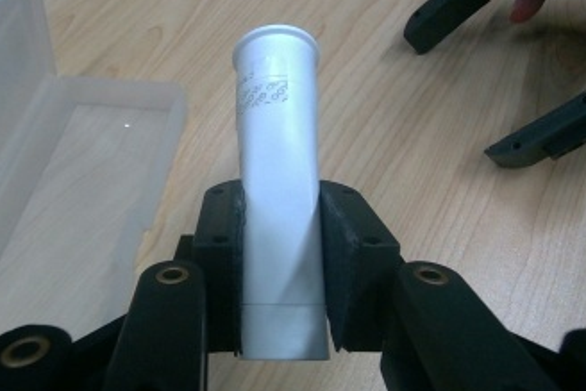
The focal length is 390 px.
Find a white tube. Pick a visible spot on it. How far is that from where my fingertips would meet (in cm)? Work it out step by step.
Where the fingertips would meet: at (276, 227), depth: about 11.4 cm
White tube: at (276, 138), depth: about 9.7 cm
Forward = object depth - fingertip depth = 9.7 - 11.4 = -1.7 cm
Right of the fingertips: about -0.1 cm
Down from the fingertips: about -2.3 cm
Distance = sqrt(forward^2 + right^2 + down^2) = sqrt((-1.7)^2 + (-0.1)^2 + (-2.3)^2) = 2.9 cm
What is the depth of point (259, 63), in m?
0.106
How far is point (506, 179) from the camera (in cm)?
17.6
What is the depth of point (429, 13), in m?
0.198
